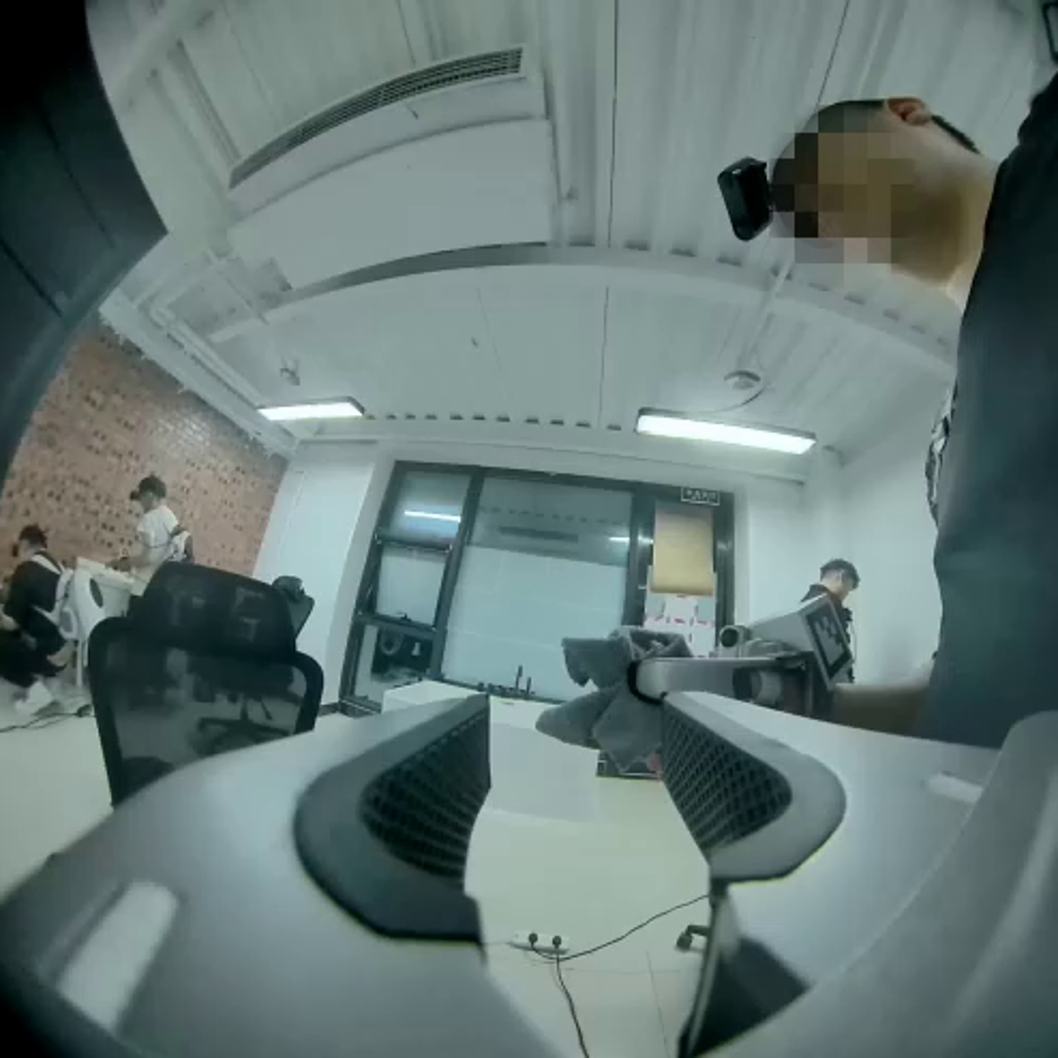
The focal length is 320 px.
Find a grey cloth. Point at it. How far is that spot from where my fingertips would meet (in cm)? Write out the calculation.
Where the fingertips would meet: pixel (598, 688), depth ≈ 11.0 cm
Grey cloth: pixel (613, 720), depth ≈ 17.1 cm
Ahead = object depth − fingertip depth = 17.1 − 11.0 = 6.1 cm
Right of the fingertips ≈ 1.4 cm
Down from the fingertips ≈ 5.1 cm
Total distance = √(ahead² + right² + down²) = √(6.1² + 1.4² + 5.1²) = 8.1 cm
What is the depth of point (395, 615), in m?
2.99
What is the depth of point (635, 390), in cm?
234.9
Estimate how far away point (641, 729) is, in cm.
16.6
